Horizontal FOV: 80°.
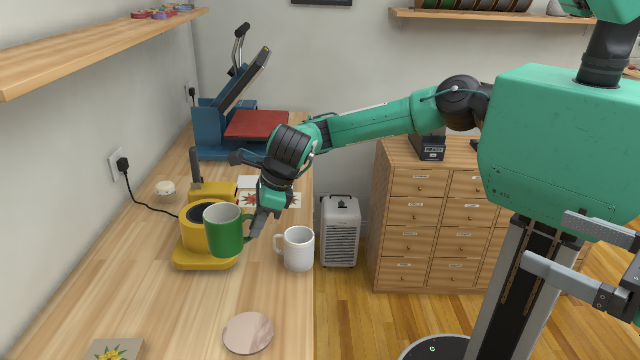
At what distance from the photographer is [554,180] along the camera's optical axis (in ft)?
2.52

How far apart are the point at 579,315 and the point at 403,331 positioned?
98.5cm

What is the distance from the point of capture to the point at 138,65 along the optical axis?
1.33 m

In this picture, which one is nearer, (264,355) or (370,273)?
(264,355)

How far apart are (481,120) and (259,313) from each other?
665mm

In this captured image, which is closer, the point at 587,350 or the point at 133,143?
the point at 133,143

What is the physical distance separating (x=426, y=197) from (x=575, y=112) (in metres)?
1.13

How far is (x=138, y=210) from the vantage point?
1216 millimetres

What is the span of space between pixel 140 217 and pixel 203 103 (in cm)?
61.6

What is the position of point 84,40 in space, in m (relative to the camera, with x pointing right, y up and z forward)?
(-0.523, 0.310, 0.842)

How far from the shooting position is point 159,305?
0.89 m

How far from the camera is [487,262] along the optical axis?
6.640 feet

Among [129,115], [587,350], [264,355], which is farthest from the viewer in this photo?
[587,350]

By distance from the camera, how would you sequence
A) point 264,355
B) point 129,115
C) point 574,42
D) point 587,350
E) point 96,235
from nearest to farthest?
point 264,355
point 96,235
point 129,115
point 587,350
point 574,42

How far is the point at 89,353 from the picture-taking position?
750 mm

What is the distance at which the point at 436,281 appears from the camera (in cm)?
208.4

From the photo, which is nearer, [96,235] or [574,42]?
[96,235]

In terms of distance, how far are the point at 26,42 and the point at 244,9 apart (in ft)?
4.03

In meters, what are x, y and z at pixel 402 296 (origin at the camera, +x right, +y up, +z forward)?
(0.459, -0.649, 2.112)

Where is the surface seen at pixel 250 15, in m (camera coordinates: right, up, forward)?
(-0.345, 0.817, 1.885)

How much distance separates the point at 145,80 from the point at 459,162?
1.38 metres

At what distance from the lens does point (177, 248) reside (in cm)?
101.7

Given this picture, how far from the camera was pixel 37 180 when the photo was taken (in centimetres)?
84.3
